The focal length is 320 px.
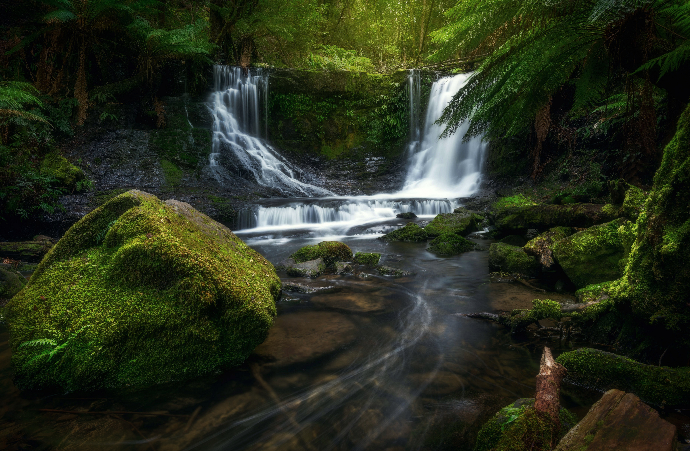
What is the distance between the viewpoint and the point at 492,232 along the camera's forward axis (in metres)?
8.29

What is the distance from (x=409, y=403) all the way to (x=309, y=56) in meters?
19.3

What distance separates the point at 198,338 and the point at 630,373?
122 inches

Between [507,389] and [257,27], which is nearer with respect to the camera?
[507,389]

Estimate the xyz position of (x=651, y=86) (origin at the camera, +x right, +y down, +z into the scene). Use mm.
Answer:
(2488, -1128, 2619)

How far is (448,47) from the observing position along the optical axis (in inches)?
126

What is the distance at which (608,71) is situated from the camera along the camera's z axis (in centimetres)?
270

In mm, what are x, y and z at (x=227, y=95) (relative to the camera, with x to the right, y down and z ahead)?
(-5160, -5709, 14227)

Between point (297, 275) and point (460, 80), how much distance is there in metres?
13.6

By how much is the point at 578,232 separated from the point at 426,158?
11.8m

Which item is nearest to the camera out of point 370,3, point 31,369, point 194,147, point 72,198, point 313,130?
point 31,369

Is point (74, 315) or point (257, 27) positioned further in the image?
point (257, 27)

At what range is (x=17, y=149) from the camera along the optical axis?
798 centimetres

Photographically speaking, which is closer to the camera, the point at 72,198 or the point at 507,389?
the point at 507,389

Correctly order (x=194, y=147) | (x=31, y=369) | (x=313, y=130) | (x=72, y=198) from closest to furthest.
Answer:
1. (x=31, y=369)
2. (x=72, y=198)
3. (x=194, y=147)
4. (x=313, y=130)

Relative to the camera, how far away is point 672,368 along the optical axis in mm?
2064

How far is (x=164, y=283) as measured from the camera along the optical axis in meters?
2.65

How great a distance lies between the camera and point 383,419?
2.29 m

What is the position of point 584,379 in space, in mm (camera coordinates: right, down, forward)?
(1750, 1125, 2361)

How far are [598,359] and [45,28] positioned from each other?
1532cm

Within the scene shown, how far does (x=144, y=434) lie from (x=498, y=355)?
284cm

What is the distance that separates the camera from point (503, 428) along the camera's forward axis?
1.75 metres

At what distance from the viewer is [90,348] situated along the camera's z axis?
2.38 metres
